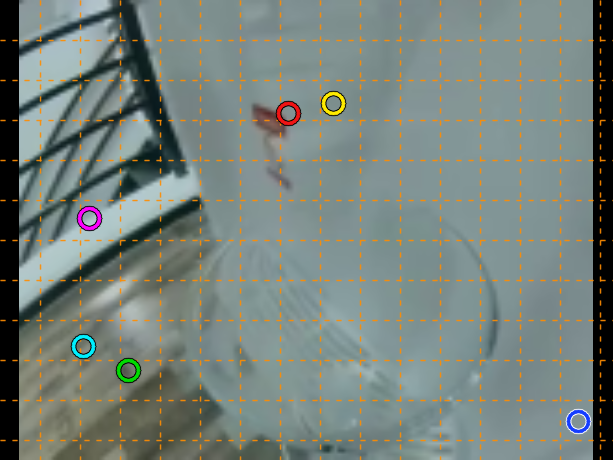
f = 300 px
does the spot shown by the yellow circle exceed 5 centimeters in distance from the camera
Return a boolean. True
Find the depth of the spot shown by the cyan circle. Approx. 75.6 centimeters
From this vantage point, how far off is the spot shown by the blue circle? Approx. 5.7 centimeters
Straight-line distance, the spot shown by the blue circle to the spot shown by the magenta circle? Approx. 160.1 centimeters
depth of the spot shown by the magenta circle Approx. 124.5 centimeters
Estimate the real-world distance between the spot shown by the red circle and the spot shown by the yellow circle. Approx. 3.2 centimeters
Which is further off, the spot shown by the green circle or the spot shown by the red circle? The spot shown by the green circle
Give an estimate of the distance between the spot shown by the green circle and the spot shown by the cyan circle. Approx. 22.3 centimeters
